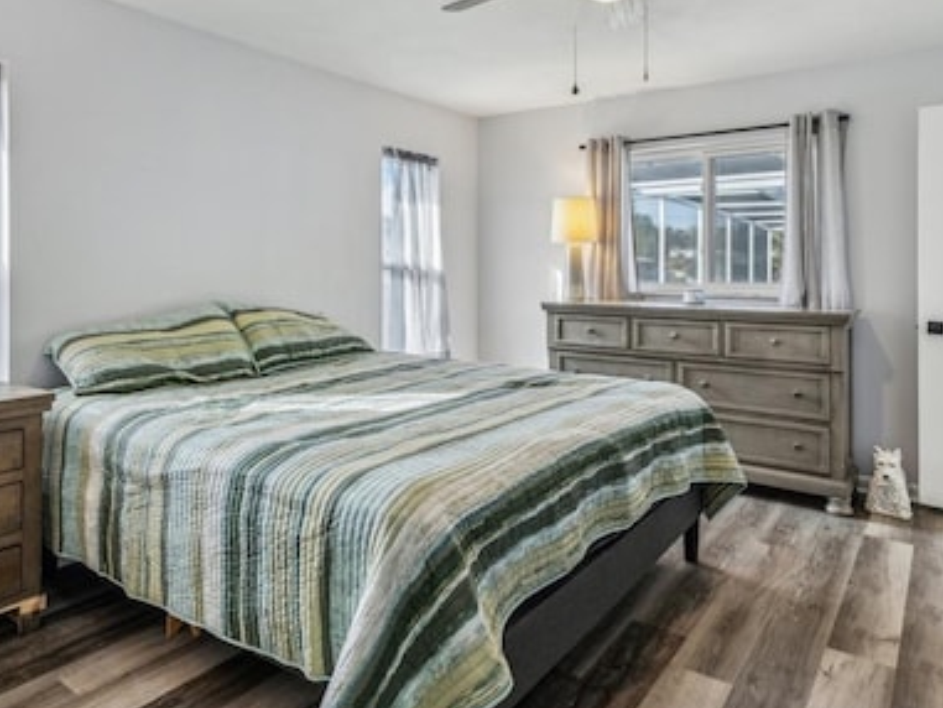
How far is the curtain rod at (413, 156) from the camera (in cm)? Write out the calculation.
Endpoints: (381, 150), (438, 162)
Real size: about 41.7 cm
Apparent size = sqrt((438 - 381)^2 + (162 - 150)^2) = 58 px
Focal length: about 690 px
Distance = focal length * real size / apparent size = 690 * 41.7 / 58 = 496.1 cm
